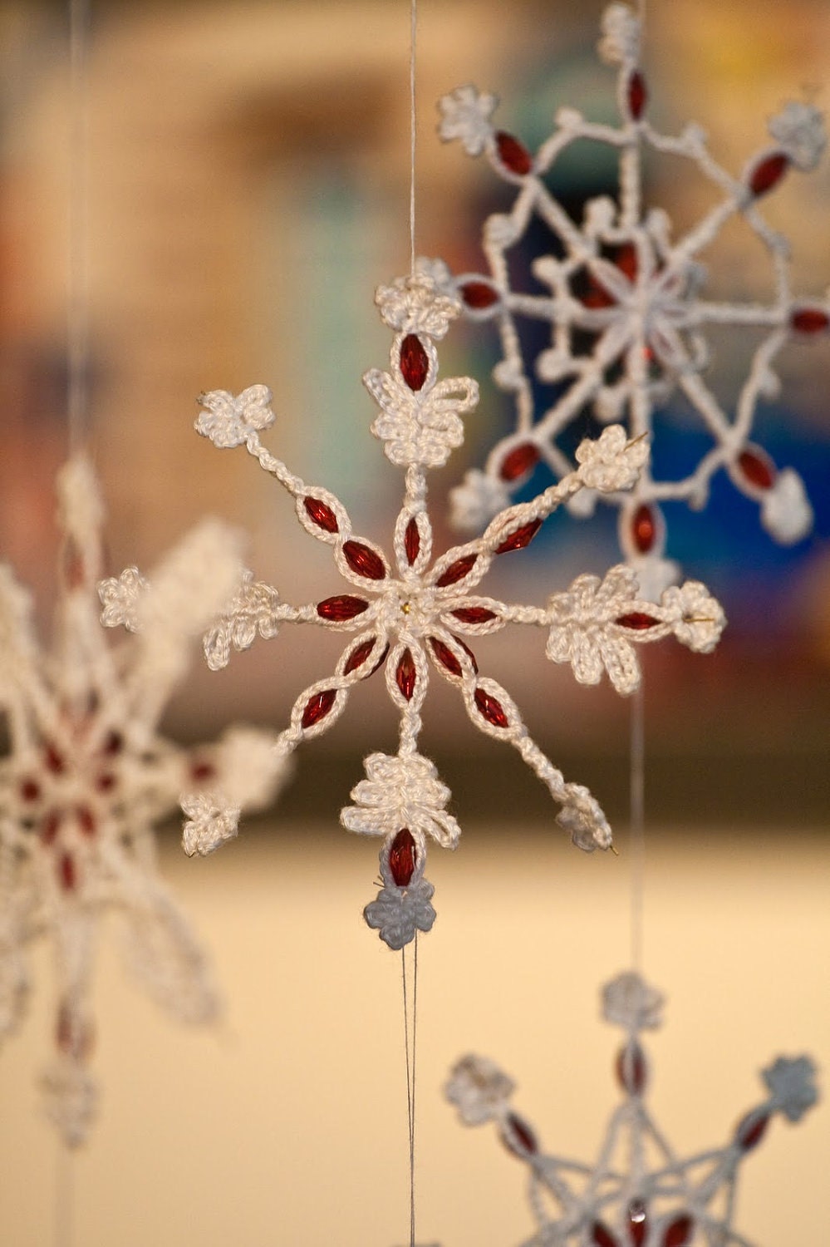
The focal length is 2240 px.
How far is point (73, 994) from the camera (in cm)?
43.5
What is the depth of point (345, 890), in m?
0.475
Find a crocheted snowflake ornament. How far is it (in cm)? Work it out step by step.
Location: (439, 606)
Opposite edges: (404, 282), (429, 925)
Span in pixels = √((429 − 404)² + (925 − 282)²) = 643 px
Physical span ≈ 10.5 cm
Depth = focal length × physical span / span in pixels = 2240 × 10.5 / 643 = 36.6 cm
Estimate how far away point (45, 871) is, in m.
0.421
